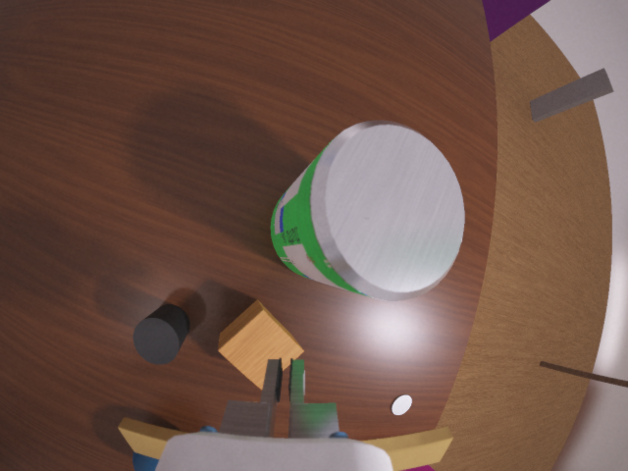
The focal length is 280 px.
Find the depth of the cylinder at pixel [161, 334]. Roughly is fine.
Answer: 130 mm
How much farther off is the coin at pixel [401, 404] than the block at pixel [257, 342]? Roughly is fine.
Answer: 65 mm
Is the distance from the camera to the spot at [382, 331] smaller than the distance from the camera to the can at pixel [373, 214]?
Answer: no
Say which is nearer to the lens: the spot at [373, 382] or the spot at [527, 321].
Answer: the spot at [373, 382]
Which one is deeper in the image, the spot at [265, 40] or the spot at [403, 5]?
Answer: the spot at [403, 5]
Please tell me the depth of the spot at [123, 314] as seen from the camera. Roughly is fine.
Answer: 160 mm
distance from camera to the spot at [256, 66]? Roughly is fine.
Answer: 200 mm
